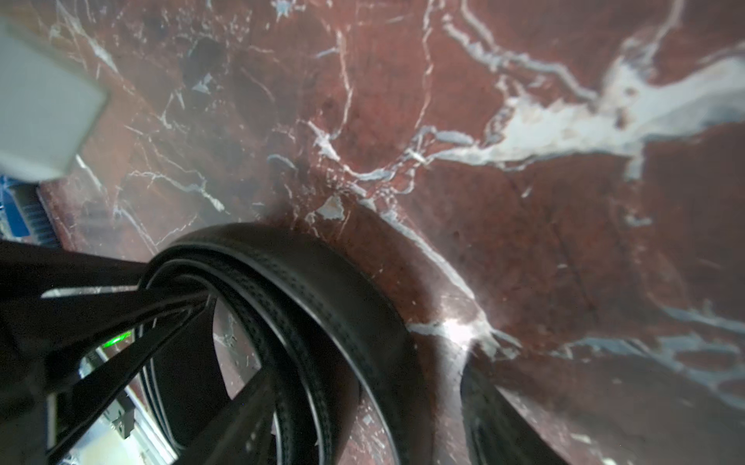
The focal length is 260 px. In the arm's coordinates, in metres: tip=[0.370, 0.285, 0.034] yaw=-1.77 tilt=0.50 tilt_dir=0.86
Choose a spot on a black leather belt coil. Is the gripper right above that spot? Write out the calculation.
Black leather belt coil: pixel (332, 309)
Going straight down, the gripper lands at: (389, 342)
Error right in the image ≈ -0.010 m
Error up in the image ≈ 0.026 m
Image right, in the arm's axes = (cos(yaw), sin(yaw)) = (cos(-1.77), sin(-1.77)) = (-0.198, -0.980)
Image up, in the arm's axes = (-sin(yaw), cos(yaw)) = (0.980, -0.198)
Move = error right × image right + error up × image up = -0.010 × (-0.198, -0.980) + 0.026 × (0.980, -0.198) = (0.027, 0.005) m
Goal = tip + move = (0.370, 0.285) + (0.027, 0.005) = (0.397, 0.290) m
Length of the move = √(0.027² + 0.005²) = 0.027 m
Lined up (within 0.02 m)? 0.027 ≥ 0.02, so no
